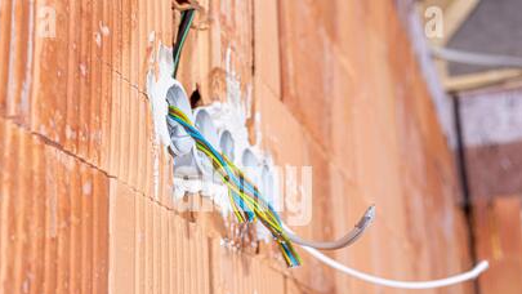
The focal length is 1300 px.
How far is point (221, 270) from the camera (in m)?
1.235
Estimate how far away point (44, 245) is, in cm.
96.9
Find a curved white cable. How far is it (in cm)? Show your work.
Position in the image: (398, 284)
Opposite edges: (300, 246), (476, 277)
Size in pixels = √((476 - 300)² + (277 - 246)²) = 179 px
True size ≈ 19.0 cm
Depth = focal length × true size / size in pixels = 1300 × 19.0 / 179 = 138.0 cm
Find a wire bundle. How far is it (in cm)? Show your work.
Position in the image: (240, 190)
Opposite edges: (172, 106), (299, 264)
Size in pixels = √((299 - 172)² + (264 - 106)²) = 203 px
True size ≈ 19.0 cm
Depth = focal length × true size / size in pixels = 1300 × 19.0 / 203 = 121.7 cm
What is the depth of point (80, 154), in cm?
102.4
